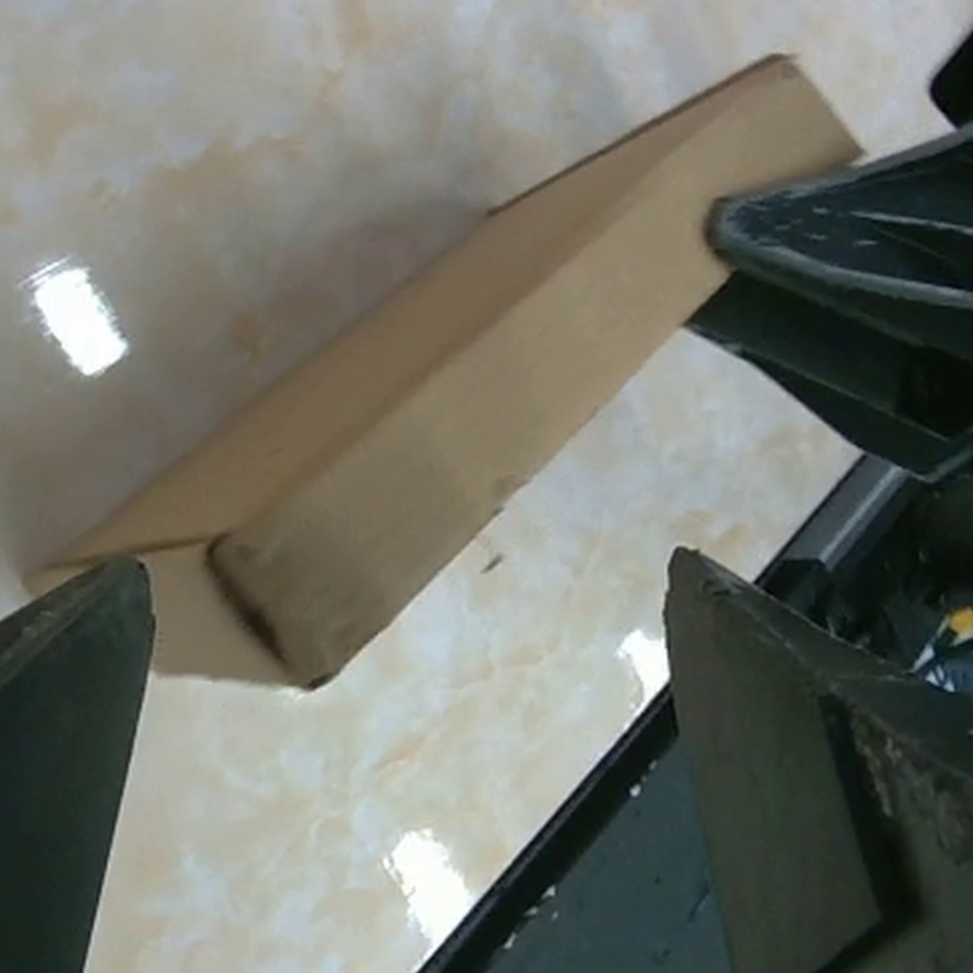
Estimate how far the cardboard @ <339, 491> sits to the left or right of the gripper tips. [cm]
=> 1.1 left
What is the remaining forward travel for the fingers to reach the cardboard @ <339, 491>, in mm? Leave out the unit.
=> 28
